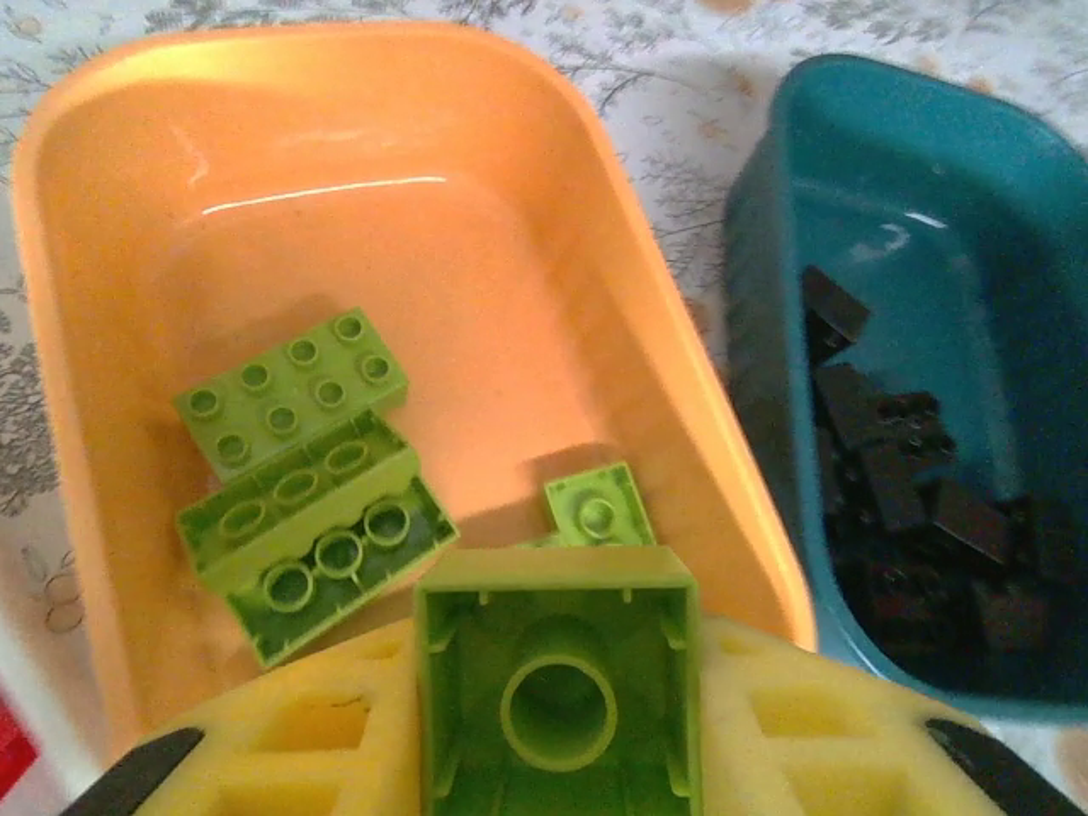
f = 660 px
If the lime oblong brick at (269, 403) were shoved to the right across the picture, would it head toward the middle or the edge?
The middle

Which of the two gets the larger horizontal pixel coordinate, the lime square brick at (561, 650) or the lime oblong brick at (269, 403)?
The lime square brick

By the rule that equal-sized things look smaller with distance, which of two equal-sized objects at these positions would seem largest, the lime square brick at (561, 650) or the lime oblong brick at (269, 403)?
The lime square brick

